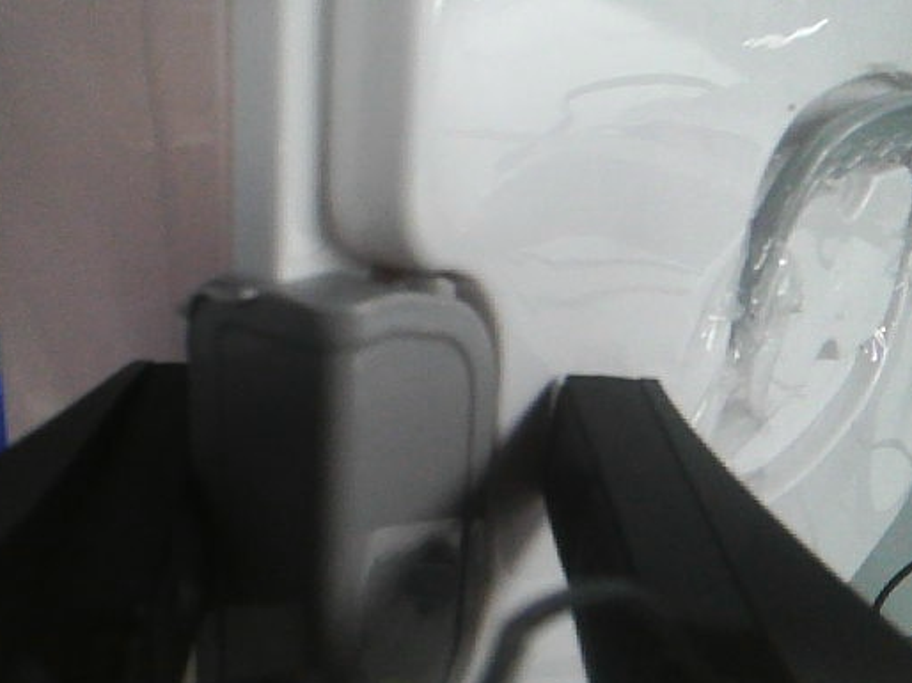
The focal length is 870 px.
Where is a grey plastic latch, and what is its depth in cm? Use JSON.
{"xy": [341, 389], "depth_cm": 8.2}
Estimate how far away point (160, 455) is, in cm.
8.8
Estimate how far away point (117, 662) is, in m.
0.067
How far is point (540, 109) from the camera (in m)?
0.099
